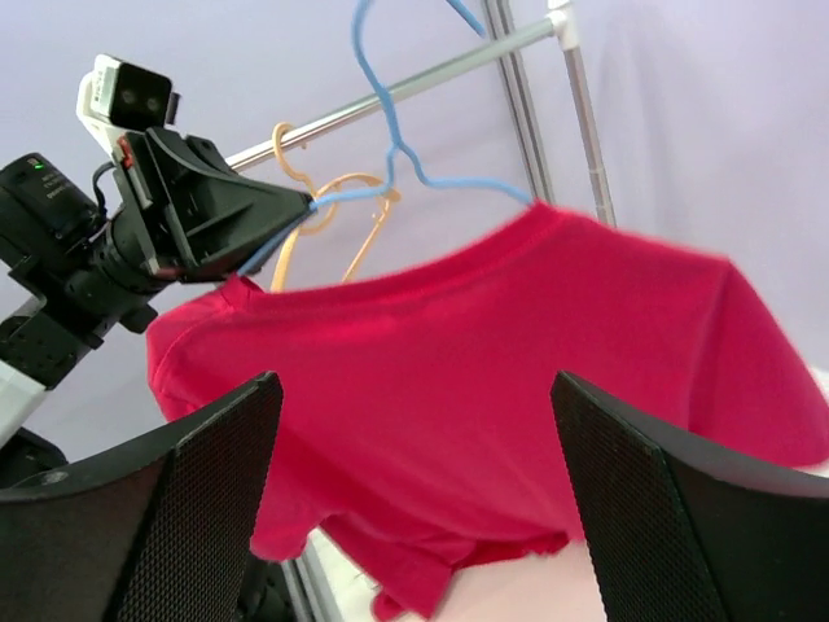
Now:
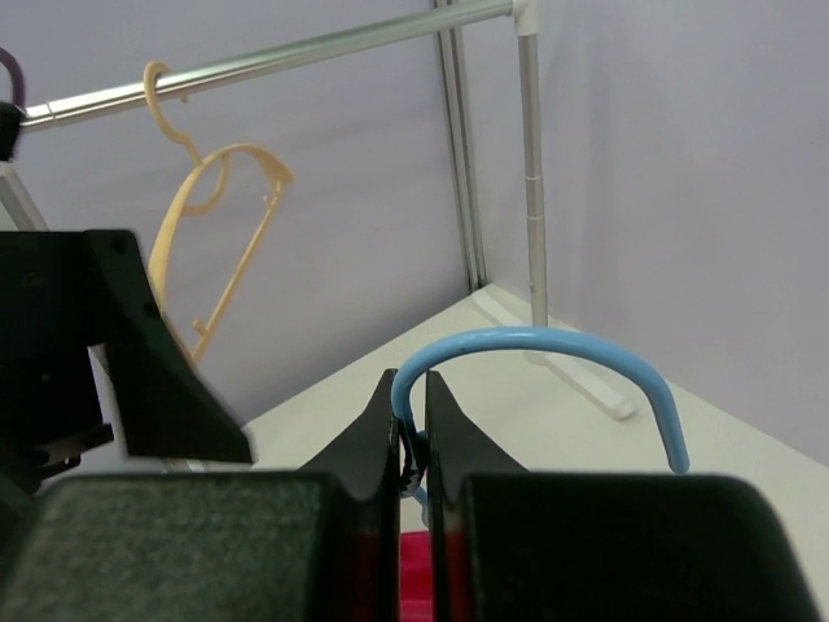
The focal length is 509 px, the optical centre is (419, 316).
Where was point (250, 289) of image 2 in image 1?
hidden
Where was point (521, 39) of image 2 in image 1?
[567, 53]
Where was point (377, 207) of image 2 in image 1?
[463, 219]
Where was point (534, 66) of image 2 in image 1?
[582, 75]
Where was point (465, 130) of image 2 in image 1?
[536, 141]
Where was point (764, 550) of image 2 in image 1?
on the gripper
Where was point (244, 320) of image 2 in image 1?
hidden
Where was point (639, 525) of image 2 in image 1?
on the gripper
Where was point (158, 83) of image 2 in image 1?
[283, 138]
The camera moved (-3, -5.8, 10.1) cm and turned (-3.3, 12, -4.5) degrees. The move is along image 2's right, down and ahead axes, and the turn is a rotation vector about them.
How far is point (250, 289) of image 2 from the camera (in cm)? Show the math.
In image 1: hidden, so can't triangulate
Depth by eye ≈ 76.7 cm
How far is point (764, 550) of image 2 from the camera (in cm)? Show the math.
In image 1: it moves with the camera, so can't triangulate
Depth by eye ≈ 3.2 cm
